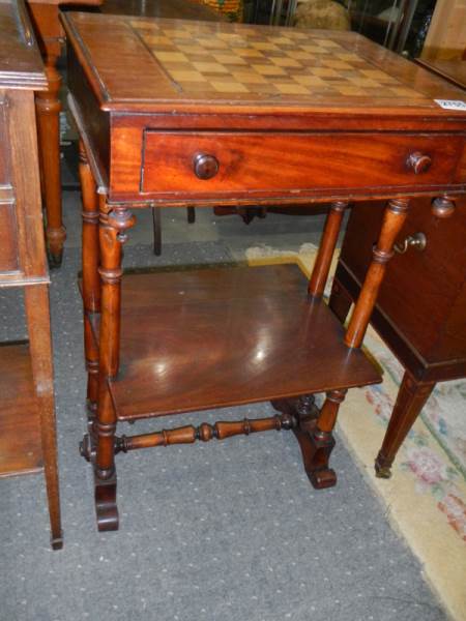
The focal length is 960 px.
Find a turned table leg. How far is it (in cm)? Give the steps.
Location: (110, 359)
Endpoints: (100, 530), (113, 210)
Size in the image = sqrt((113 - 100)^2 + (530 - 210)^2) = 320 px
Physical size: about 51.3 cm
Distance from the camera = focal length * physical size / size in the image = 960 * 51.3 / 320 = 153.9 cm
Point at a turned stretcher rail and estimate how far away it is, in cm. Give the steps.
Location: (206, 433)
Endpoints: (115, 445), (295, 420)
Size in the image = sqrt((295 - 115)^2 + (445 - 420)^2) = 182 px
Physical size: about 34.1 cm
Distance from the camera = focal length * physical size / size in the image = 960 * 34.1 / 182 = 179.9 cm
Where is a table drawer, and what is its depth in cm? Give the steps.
Location: (293, 161)
Endpoints: (144, 165), (458, 158)
Size in the image = sqrt((458 - 144)^2 + (165 - 158)^2) = 314 px
Physical size: about 44.8 cm
Distance from the camera = focal length * physical size / size in the image = 960 * 44.8 / 314 = 137.0 cm
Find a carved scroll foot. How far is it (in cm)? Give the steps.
Location: (311, 439)
Endpoints: (294, 398), (328, 486)
Size in the image = sqrt((328 - 294)^2 + (486 - 398)^2) = 94 px
Physical size: about 18.4 cm
Distance from the camera = focal length * physical size / size in the image = 960 * 18.4 / 94 = 187.9 cm
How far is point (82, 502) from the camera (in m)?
1.763
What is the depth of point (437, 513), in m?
1.846
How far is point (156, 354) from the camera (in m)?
1.639
